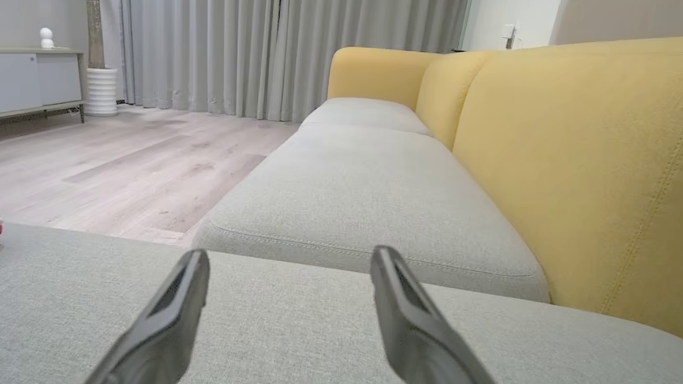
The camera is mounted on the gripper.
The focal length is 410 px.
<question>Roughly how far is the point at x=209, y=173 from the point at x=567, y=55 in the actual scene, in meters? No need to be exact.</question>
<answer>approx. 1.55 meters</answer>
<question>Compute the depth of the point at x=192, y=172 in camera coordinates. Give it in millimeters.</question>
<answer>approx. 1972 millimeters</answer>
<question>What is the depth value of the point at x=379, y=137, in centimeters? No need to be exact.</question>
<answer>approx. 134 centimeters</answer>
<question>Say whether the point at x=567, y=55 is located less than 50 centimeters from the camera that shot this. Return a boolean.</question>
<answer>false</answer>
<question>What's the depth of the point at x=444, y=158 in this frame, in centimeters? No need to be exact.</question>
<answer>approx. 120 centimeters</answer>
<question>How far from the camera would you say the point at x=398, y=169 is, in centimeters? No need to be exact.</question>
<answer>approx. 97 centimeters</answer>
